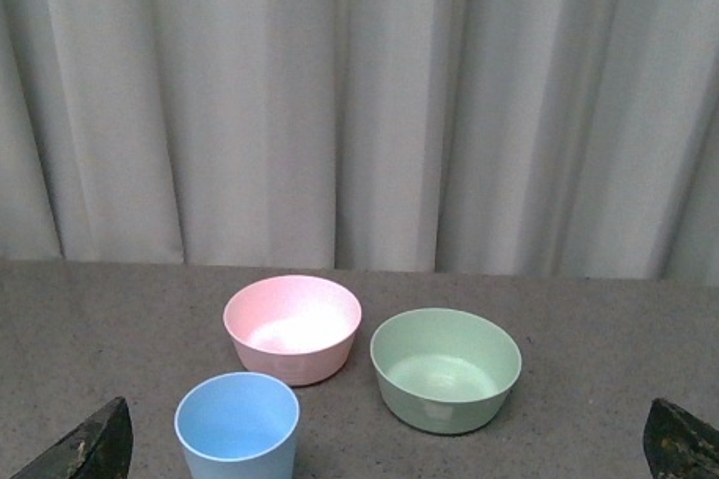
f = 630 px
sideways offset the light blue tapered plastic cup near (237, 420) vs gripper
Answer in a sentence. It comes to 68 millimeters left.
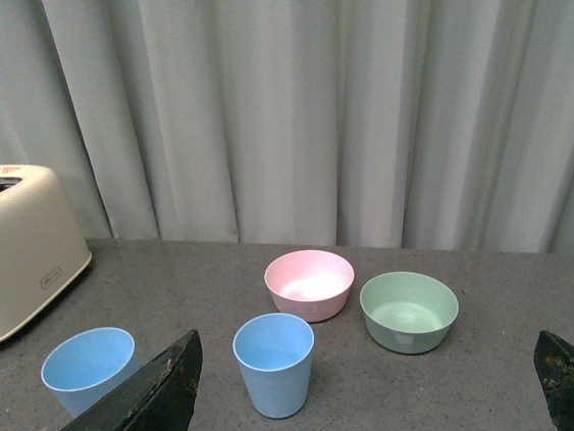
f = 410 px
sideways offset the light blue tapered plastic cup near (272, 344) vs gripper
Answer in a sentence. It comes to 66 millimeters left.
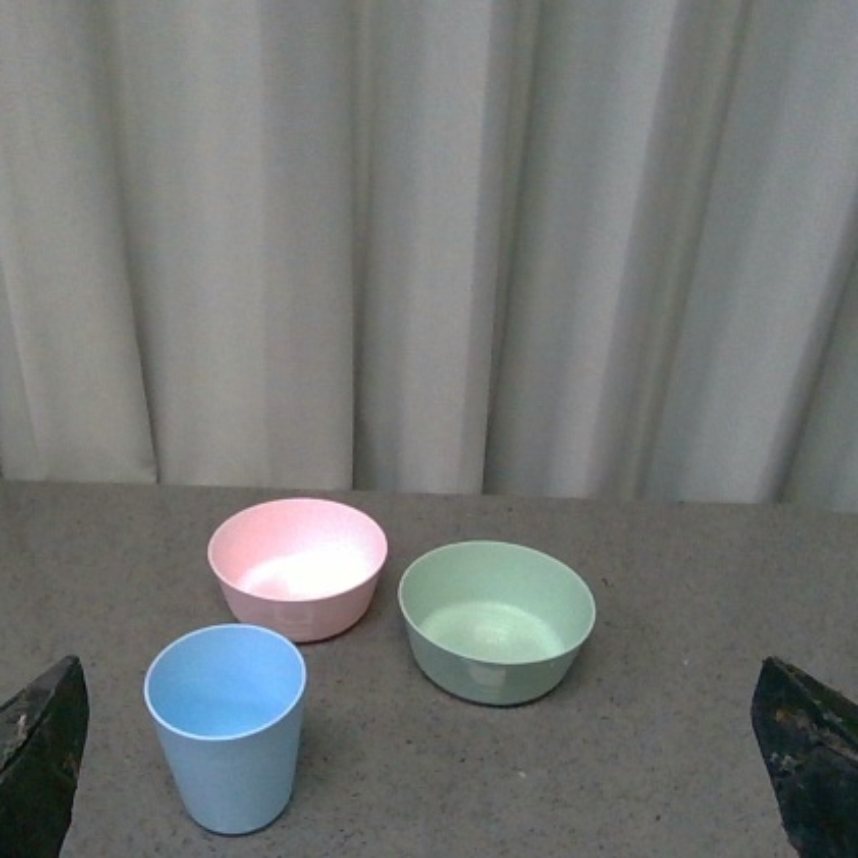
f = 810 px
sideways offset the light blue tapered plastic cup near (225, 685) vs gripper
Answer in a sentence. It comes to 68 millimeters left.
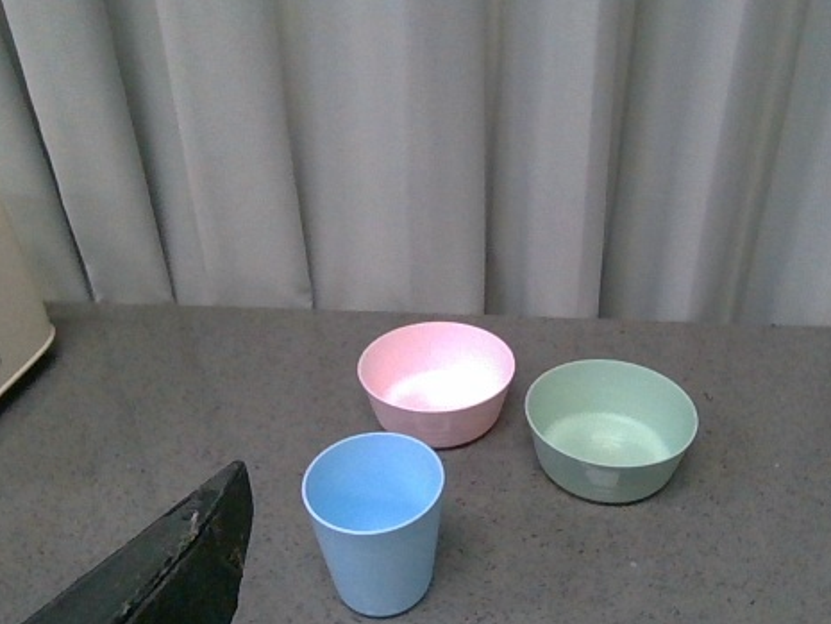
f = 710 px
sideways offset the light blue tapered plastic cup near (372, 487) vs gripper
Answer in a sentence. It comes to 68 millimeters left.
